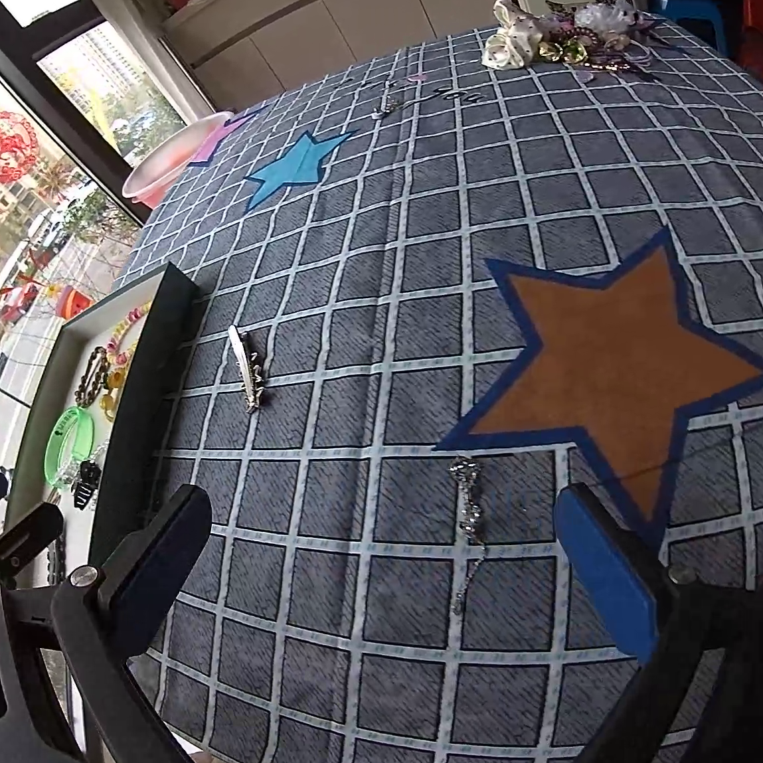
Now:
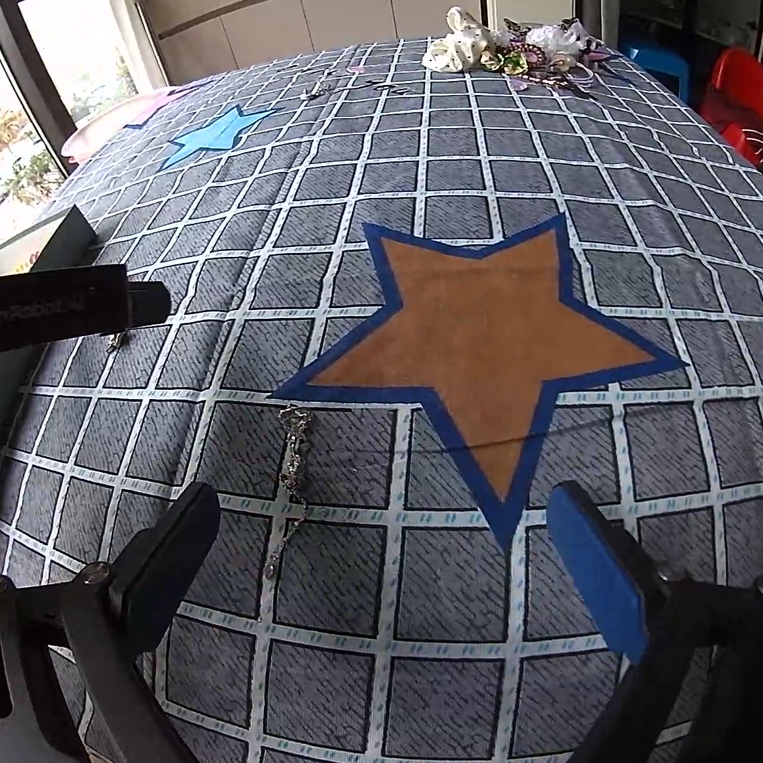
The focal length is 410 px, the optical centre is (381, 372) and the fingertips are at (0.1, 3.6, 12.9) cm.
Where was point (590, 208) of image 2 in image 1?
[688, 215]
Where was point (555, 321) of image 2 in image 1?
[679, 347]
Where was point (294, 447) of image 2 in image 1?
[466, 495]
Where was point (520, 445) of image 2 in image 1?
[660, 471]
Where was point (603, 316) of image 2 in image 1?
[718, 335]
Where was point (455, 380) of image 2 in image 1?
[601, 416]
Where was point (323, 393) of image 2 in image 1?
[484, 440]
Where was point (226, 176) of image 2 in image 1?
[324, 214]
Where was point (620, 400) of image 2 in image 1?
[738, 418]
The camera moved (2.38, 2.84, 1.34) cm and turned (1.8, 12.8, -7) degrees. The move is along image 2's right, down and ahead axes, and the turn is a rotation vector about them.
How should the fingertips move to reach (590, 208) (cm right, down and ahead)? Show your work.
Same point in image 1: (688, 215)
Lens distortion: noticeable, but triangulation still works here
Corrected for the turn = (688, 215) rotated by (-1.8, -12.8, 7) degrees = (575, 276)
Parallax in y = 276 - 208 = 68 px
Pixels from centre = 276 - 372 = -96 px
Depth = (focal length · move down - pixels from centre · move ahead) / parallax = (410 · 2.84 - (-96) · 1.34) / 68 = (1164.4 - (-128.64)) / 68 = 1293.04 / 68 = 19.0 cm
Right of the camera ≈ 11.4 cm
Down from the camera ≈ -9.0 cm
From the fingertips = (right, down, depth) - fingertips = (11.4, -9.0, 19.0) - (0.1, 3.6, 12.9) = (11.3, -12.6, 6.1) cm
If I closed now, would that point be between the fingertips? no
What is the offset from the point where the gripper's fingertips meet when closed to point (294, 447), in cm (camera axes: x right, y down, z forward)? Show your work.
Same point in image 1: (466, 495)
Lens distortion: too large to triangulate
Depth ≈ 14.1 cm
Right of the camera = (x - centre x) · depth / focal length = (294 - 381) · 14.1 / 410 = -3.0 cm
Down from the camera = (y - centre y) · depth / focal length = (447 - 372) · 14.1 / 410 = 2.6 cm
From the fingertips = (right, down, depth) - fingertips = (-3.0, 2.6, 14.1) - (0.1, 3.6, 12.9) = (-3.1, -1.0, 1.2) cm
If I closed now, would that point be between the fingertips? maybe
